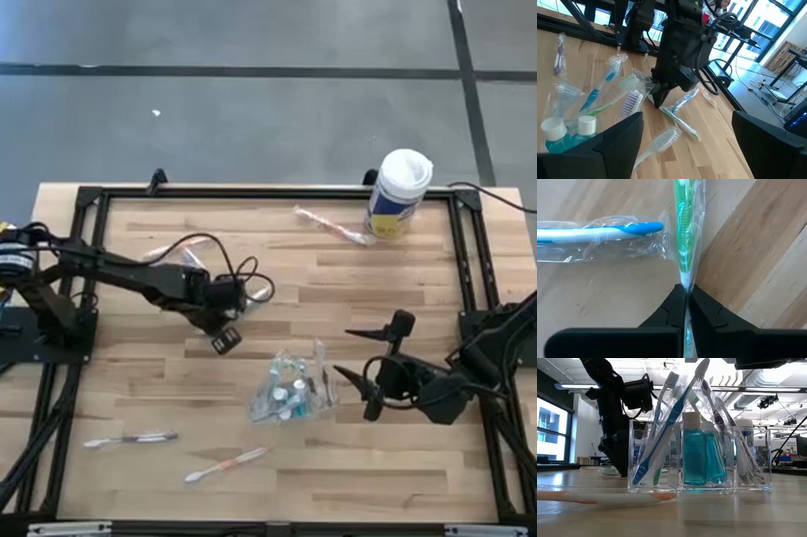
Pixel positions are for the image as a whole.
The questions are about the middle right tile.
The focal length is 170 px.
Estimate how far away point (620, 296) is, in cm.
8.8
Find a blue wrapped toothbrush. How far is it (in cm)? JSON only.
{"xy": [579, 232], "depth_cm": 8.1}
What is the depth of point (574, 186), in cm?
7.9
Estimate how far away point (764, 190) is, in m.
0.08
